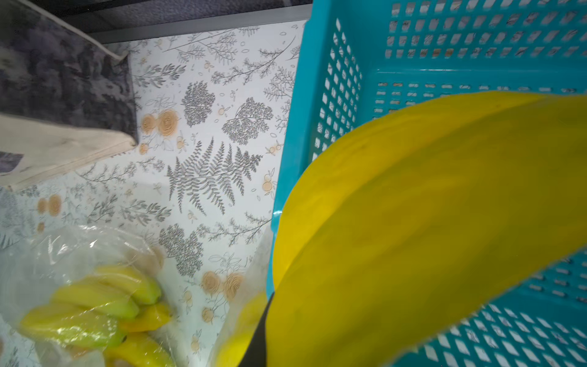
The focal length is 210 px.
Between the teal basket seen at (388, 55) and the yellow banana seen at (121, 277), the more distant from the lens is the yellow banana.
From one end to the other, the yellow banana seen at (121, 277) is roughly 8.4 cm.
